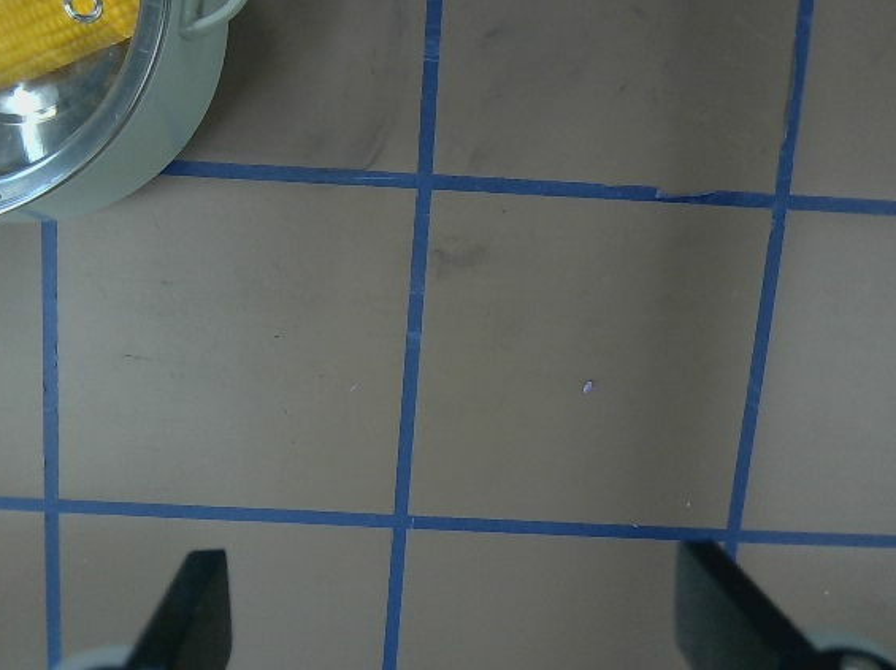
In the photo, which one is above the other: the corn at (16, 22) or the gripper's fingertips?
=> the corn at (16, 22)
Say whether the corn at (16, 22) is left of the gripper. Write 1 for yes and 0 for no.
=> 1
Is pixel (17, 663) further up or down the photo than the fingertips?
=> down
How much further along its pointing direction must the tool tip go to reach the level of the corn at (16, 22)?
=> 22.5 cm
